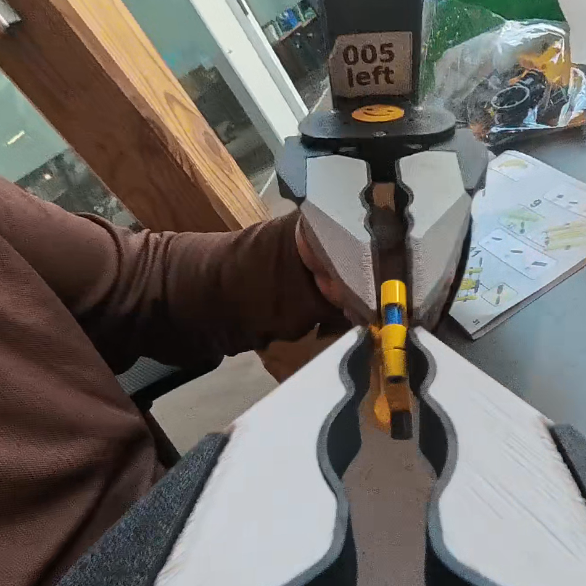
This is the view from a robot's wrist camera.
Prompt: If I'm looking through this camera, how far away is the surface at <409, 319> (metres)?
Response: ~0.147 metres.

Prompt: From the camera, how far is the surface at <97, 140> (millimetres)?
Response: ~1034 millimetres.

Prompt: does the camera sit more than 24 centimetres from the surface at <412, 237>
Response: No.

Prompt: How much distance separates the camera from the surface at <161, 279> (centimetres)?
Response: ~43.5 centimetres.

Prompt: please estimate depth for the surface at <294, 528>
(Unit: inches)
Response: ~2.8 inches.

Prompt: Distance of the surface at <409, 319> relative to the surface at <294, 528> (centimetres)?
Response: ~8.8 centimetres.

